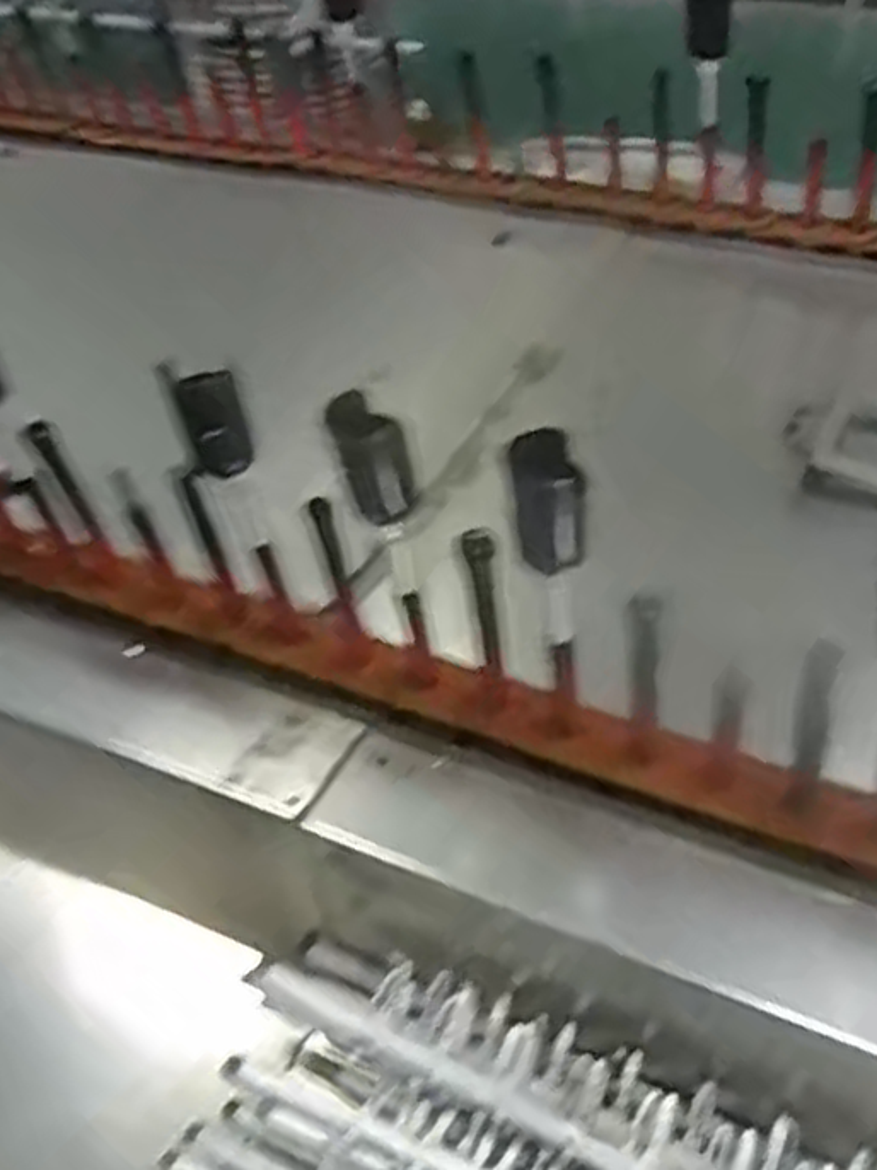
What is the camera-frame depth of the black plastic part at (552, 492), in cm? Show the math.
Edge pixels: (541, 427), (558, 572)
Actual size across the view ~ 7.5 cm
Apparent size = sqrt((558 - 541)**2 + (572 - 427)**2) = 146 px
Focal length ~ 1110 px
Distance = focal length * actual size / apparent size = 1110 * 7.5 / 146 = 57.0 cm
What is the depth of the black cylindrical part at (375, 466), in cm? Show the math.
Edge pixels: (350, 390), (397, 523)
Actual size across the view ~ 7.8 cm
Apparent size = sqrt((397 - 350)**2 + (523 - 390)**2) = 141 px
Distance = focal length * actual size / apparent size = 1110 * 7.8 / 141 = 61.4 cm
